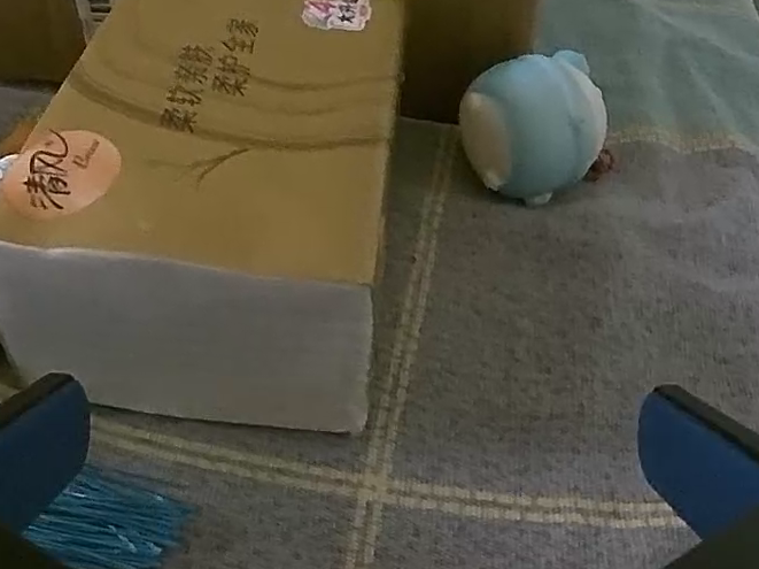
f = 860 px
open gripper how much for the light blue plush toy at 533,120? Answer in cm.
4.8
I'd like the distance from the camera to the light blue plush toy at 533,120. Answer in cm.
26.3
